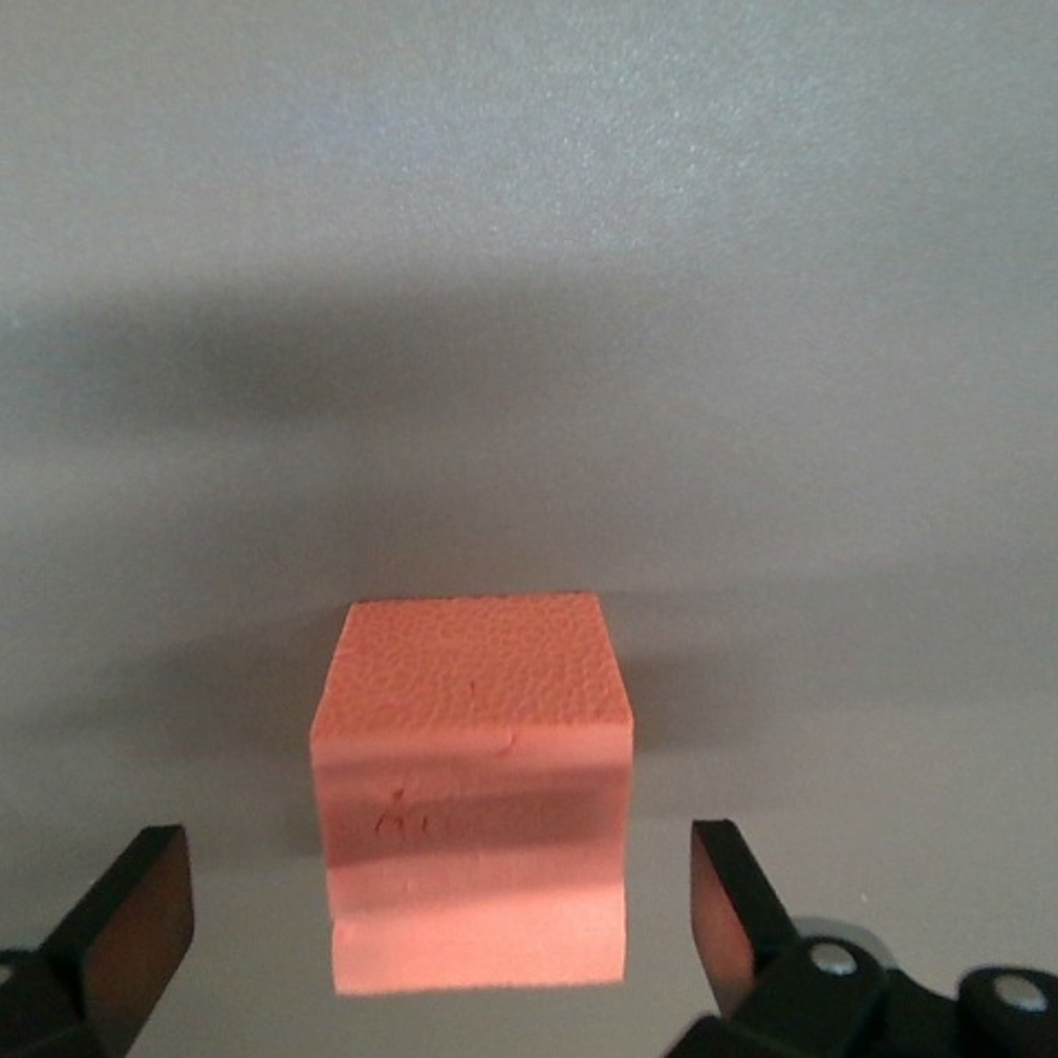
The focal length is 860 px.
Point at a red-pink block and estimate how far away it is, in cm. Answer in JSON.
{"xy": [472, 728], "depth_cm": 14.8}
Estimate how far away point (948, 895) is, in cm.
23.1
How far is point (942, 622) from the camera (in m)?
0.204
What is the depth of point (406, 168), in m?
0.169
